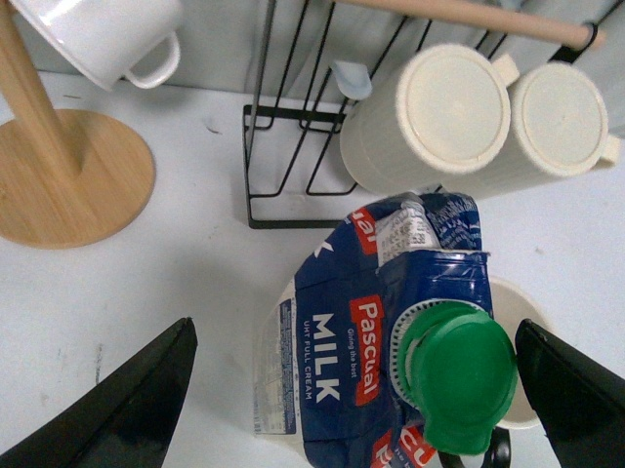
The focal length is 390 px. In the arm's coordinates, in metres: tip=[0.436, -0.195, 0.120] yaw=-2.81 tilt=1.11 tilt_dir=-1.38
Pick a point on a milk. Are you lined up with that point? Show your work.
Milk: pixel (332, 370)
Where the gripper would land if lowered vertically: (284, 379)
Offset right in the picture ≈ 0.011 m
Offset up in the picture ≈ -0.003 m
Picture right, in the arm's axes = (cos(yaw), sin(yaw)) = (cos(-2.81), sin(-2.81)) = (-0.946, -0.326)
Picture up, in the arm's axes = (-sin(yaw), cos(yaw)) = (0.326, -0.946)
Move = offset right · picture right + offset up · picture up = 0.011 · (-0.946, -0.326) + (-0.003) · (0.326, -0.946) = (-0.011, -0.001) m
New position = tip + move = (0.436, -0.195) + (-0.011, -0.001) = (0.425, -0.196) m
Length of the move = √((-0.011)² + (-0.001)²) = 0.011 m
Lined up (within 0.02 m)? 0.011 < 0.02, so yes
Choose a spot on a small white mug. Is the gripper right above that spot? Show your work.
Small white mug: pixel (103, 33)
Where the gripper would land if lowered vertically: (284, 379)
Offset right in the picture ≈ -0.109 m
Offset up in the picture ≈ 0.159 m
Picture right, in the arm's axes = (cos(yaw), sin(yaw)) = (cos(-2.81), sin(-2.81)) = (-0.946, -0.326)
Picture up, in the arm's axes = (-sin(yaw), cos(yaw)) = (0.326, -0.946)
Move = offset right · picture right + offset up · picture up = -0.109 · (-0.946, -0.326) + 0.159 · (0.326, -0.946) = (0.155, -0.115) m
New position = tip + move = (0.436, -0.195) + (0.155, -0.115) = (0.591, -0.310) m
Length of the move = √(0.155² + (-0.115)²) = 0.193 m
Lined up (within 0.02 m)? 0.193 ≥ 0.02, so no
